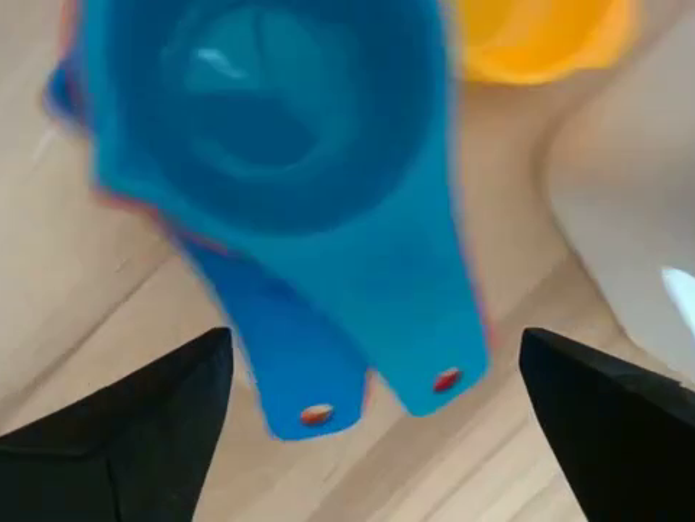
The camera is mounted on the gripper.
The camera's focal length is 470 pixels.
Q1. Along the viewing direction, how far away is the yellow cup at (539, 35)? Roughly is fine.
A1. 15 cm.

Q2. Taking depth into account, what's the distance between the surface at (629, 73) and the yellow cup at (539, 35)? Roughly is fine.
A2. 6 cm.

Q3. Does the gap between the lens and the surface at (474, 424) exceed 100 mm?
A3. Yes.

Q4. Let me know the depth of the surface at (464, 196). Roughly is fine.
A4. 18 cm.

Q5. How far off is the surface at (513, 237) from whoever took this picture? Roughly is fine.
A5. 19 cm.

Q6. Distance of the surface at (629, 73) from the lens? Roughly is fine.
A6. 19 cm.

